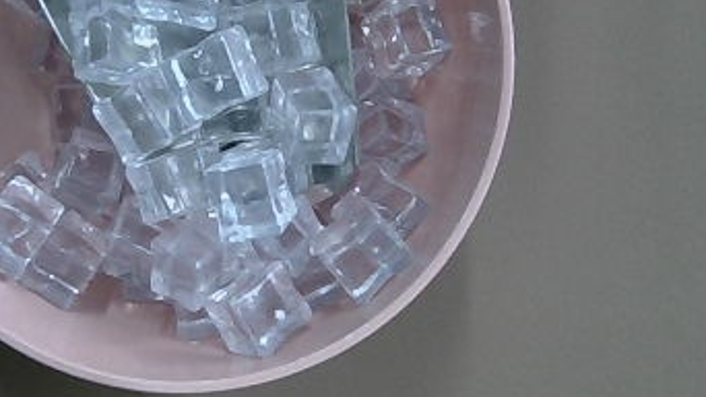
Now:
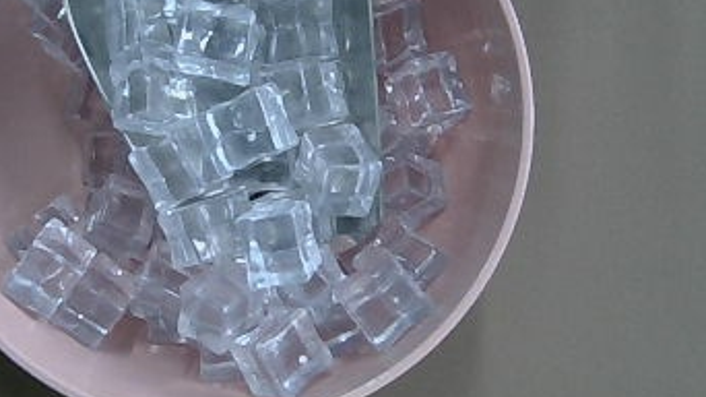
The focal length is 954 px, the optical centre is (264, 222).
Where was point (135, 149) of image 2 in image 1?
[98, 101]
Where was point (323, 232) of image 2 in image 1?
[298, 182]
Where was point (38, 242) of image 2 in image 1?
[1, 201]
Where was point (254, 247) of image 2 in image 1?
[226, 199]
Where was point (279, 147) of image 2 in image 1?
[248, 94]
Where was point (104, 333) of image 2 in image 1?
[76, 293]
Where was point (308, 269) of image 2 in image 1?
[282, 221]
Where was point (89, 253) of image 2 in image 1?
[57, 210]
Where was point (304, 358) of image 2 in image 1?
[281, 313]
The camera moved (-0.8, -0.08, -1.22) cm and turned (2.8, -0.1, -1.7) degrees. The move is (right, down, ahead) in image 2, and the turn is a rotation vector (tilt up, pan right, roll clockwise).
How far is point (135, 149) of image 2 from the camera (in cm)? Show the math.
Same point in image 1: (98, 101)
Lens distortion: small
Without the rotation = (98, 101) rotated by (-2.8, 0.1, 1.7) degrees = (104, 143)
Parallax in x = 104 - 135 = -31 px
Pixels from centre = 104 - 264 = -160 px
Depth = (focal length * move right - pixels from centre * move ahead) / parallax = (954 * (-0.8) - (-160) * (-1.22)) / (-31) = (-763.2 - 195.2) / (-31) = -958.4 / (-31) = 30.9 cm
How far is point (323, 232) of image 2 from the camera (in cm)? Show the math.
Same point in image 1: (298, 182)
Lens distortion: small
Without the rotation = (298, 182) rotated by (-2.8, 0.1, 1.7) degrees = (300, 230)
Parallax in x = 300 - 323 = -23 px
Pixels from centre = 300 - 264 = 36 px
Depth = (focal length * move right - pixels from centre * move ahead) / parallax = (954 * (-0.8) - 36 * (-1.22)) / (-23) = (-763.2 - (-43.92)) / (-23) = -719.28 / (-23) = 31.3 cm
